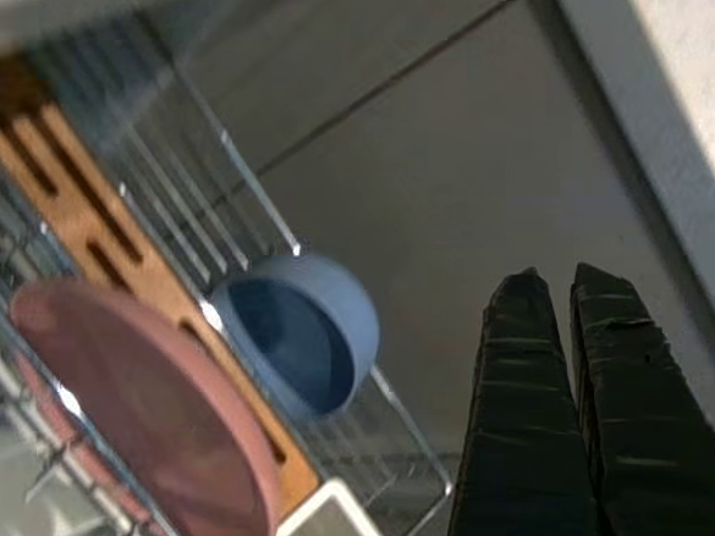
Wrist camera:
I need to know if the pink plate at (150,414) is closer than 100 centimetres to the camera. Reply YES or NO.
YES

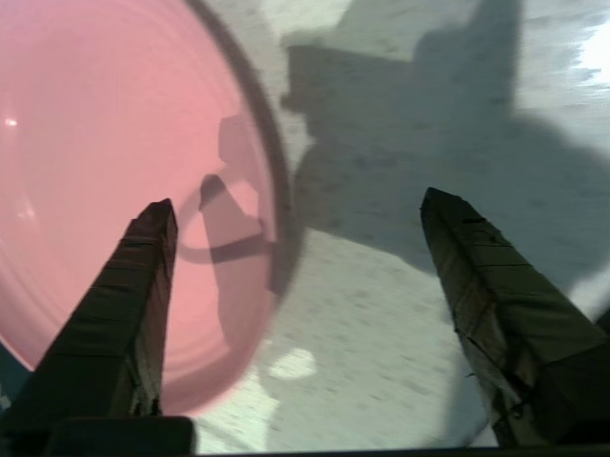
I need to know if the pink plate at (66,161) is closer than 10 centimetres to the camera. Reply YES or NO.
NO

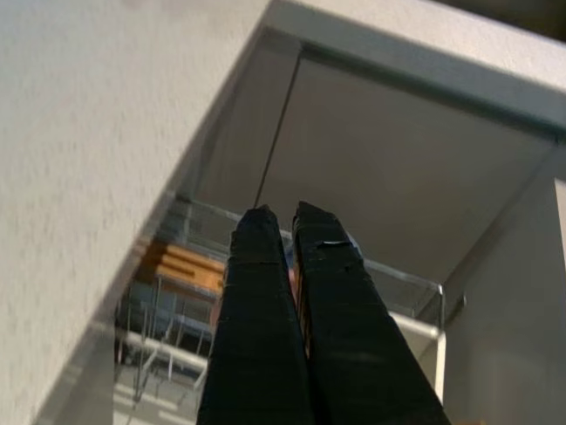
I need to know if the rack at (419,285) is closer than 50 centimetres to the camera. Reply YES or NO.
NO

